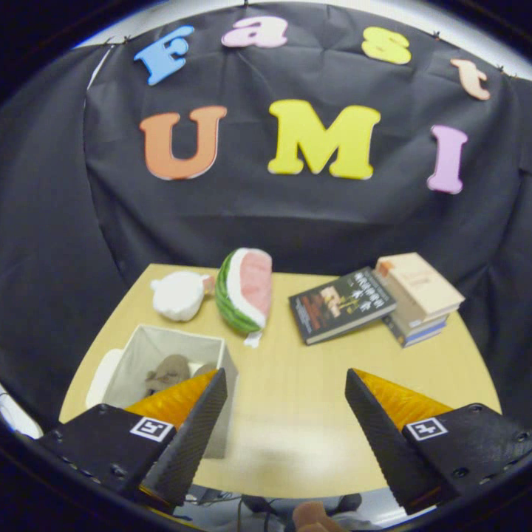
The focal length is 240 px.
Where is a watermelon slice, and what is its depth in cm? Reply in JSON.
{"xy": [243, 281], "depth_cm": 60.6}
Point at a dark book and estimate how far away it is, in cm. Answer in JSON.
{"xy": [348, 301], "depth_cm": 62.0}
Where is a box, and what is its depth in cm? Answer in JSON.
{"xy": [118, 389], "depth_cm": 28.6}
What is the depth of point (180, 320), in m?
0.60
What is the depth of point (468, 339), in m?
0.58
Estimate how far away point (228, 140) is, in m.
0.66
